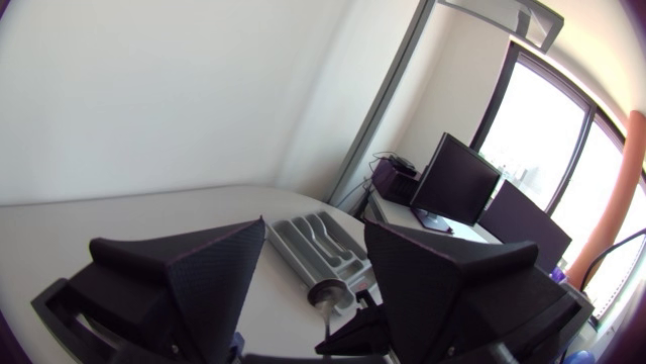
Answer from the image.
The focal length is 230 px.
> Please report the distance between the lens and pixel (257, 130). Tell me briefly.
Somewhere near 84.3 centimeters.
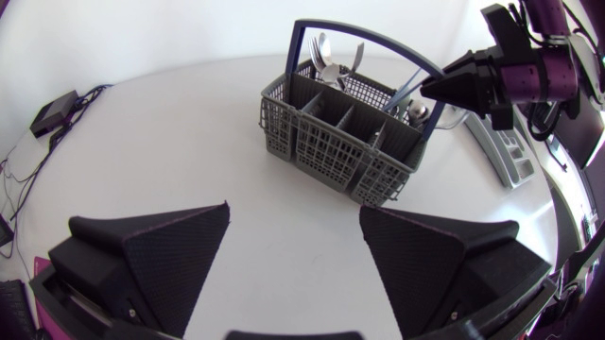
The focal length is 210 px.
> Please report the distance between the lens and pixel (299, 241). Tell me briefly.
Somewhere near 27.1 centimeters.
